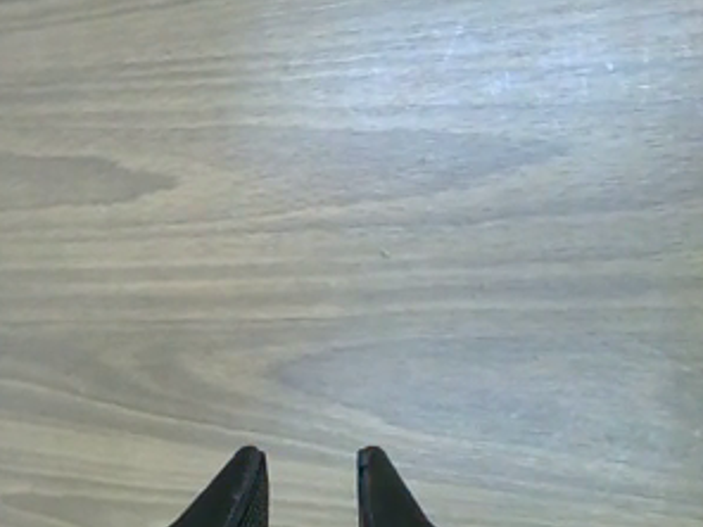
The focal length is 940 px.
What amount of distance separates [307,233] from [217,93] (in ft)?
0.179

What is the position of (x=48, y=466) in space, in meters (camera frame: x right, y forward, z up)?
(-0.124, 0.375, -0.083)

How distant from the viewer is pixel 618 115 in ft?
0.789

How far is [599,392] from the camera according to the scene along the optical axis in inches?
9.95

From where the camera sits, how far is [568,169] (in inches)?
9.79

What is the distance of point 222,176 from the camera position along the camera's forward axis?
0.307 metres

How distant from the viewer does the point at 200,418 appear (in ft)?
1.077

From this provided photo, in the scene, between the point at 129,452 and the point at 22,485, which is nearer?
the point at 129,452

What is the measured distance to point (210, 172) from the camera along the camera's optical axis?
31.0 cm

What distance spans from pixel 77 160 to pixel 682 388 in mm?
221

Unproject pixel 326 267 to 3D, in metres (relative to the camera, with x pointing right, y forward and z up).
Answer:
(-0.008, 0.292, -0.002)

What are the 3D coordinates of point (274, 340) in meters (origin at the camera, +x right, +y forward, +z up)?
(-0.025, 0.306, -0.026)

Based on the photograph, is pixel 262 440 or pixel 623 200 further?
pixel 262 440

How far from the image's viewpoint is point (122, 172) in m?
0.329

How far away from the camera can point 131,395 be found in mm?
344

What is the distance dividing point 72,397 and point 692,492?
0.761 ft

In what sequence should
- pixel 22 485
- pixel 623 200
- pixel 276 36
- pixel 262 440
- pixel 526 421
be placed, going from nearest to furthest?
1. pixel 623 200
2. pixel 526 421
3. pixel 276 36
4. pixel 262 440
5. pixel 22 485

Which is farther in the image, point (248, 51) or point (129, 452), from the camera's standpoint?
point (129, 452)

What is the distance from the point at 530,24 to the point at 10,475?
0.282 m

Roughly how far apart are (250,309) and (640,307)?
127mm

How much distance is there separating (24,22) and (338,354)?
0.169 m

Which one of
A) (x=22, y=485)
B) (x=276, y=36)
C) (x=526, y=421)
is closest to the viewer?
(x=526, y=421)

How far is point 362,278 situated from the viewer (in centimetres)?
28.6
